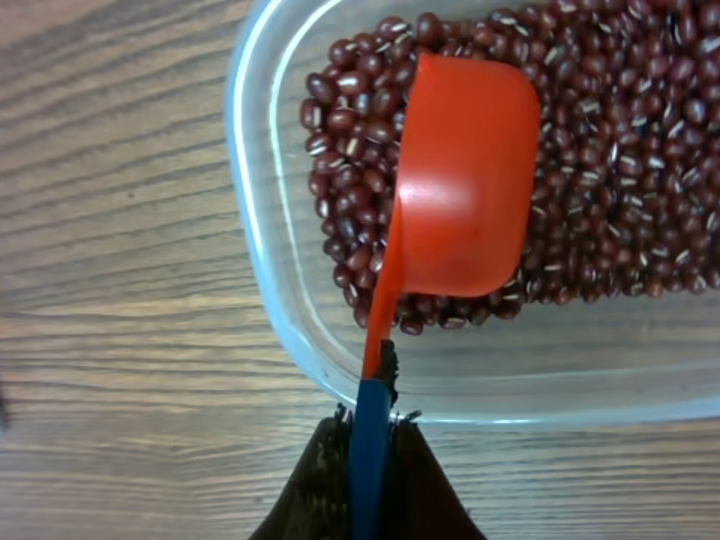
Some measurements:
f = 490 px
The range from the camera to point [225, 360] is 22 centimeters.
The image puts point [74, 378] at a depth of 23 centimeters.
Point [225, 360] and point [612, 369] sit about 16 centimeters from each other.
